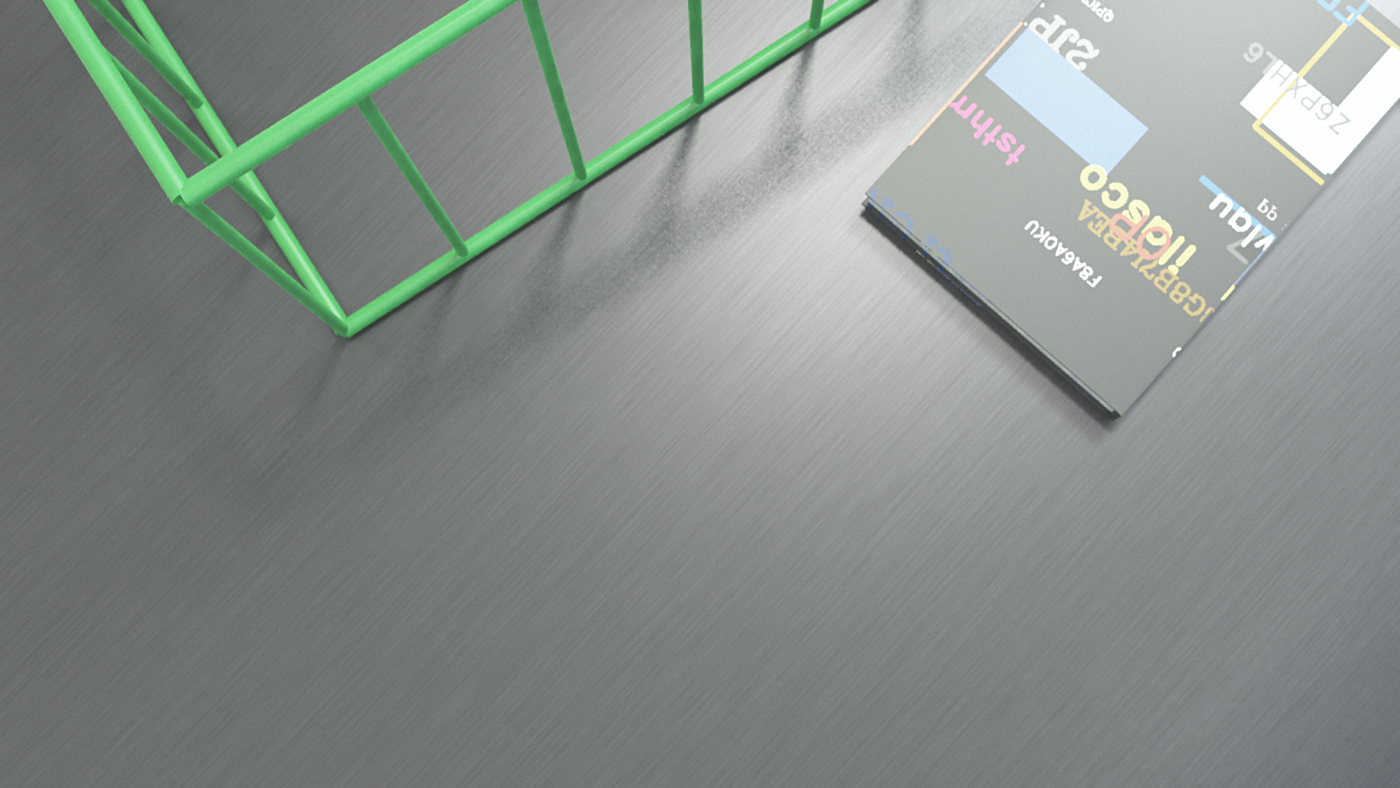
Query: Report the depth value at the surface at x=1082, y=141. In centimeters, please. Number only.
Result: 61.7
Query: Distance of the surface at x=1030, y=109 from the lens? In centimeters, please. Number only.
Result: 61.9
Query: Checking: how far is the surface at x=217, y=665 from the surface at x=1386, y=10? In centimeters, please. Number only.
Result: 48.8
